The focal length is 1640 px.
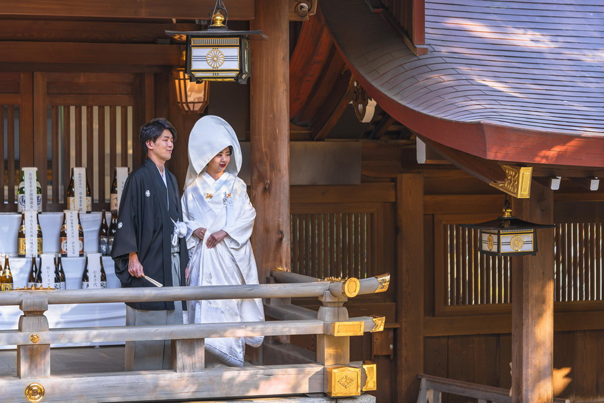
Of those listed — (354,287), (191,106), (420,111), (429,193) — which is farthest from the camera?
(429,193)

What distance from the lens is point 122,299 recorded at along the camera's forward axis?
365 inches

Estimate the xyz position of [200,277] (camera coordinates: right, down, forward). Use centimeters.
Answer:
(-67, 50, 1085)

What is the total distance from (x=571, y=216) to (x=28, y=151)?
7.38 m

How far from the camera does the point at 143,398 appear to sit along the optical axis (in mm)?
9484

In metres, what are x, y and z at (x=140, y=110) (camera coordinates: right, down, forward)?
(-1.50, -0.84, 15.20)

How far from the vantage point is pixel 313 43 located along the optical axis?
626 inches

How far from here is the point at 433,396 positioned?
58.3 ft

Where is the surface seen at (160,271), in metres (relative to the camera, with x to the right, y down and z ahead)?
(-0.89, 0.44, 10.30)

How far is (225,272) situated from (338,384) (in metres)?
1.44

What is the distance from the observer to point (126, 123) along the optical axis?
15328 millimetres

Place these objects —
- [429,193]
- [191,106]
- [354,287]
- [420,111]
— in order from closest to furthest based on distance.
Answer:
[354,287] < [420,111] < [191,106] < [429,193]

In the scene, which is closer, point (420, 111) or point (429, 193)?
point (420, 111)

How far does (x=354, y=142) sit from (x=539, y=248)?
4.67 meters

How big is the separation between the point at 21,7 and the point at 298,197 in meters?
7.14

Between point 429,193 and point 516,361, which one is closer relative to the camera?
point 516,361

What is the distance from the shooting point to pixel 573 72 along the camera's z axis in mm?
13953

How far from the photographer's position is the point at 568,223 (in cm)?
1958

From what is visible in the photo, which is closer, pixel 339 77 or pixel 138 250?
pixel 138 250

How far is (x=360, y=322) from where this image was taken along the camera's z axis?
9.96m

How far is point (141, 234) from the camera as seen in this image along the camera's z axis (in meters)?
10.2

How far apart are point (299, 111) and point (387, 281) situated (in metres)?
7.86

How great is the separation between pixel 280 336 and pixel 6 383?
3.48 metres
